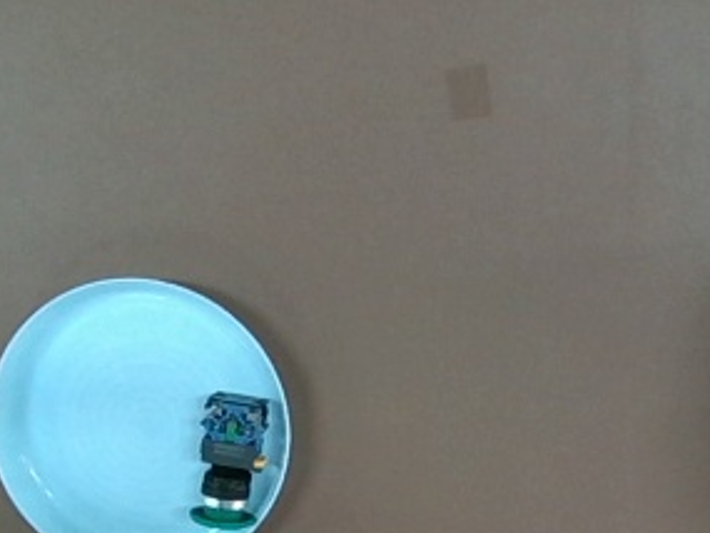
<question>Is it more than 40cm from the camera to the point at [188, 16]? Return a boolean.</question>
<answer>true</answer>
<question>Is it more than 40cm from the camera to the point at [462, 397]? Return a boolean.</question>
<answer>true</answer>
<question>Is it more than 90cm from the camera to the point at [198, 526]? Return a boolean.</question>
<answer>false</answer>
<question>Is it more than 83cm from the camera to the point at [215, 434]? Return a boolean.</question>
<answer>false</answer>
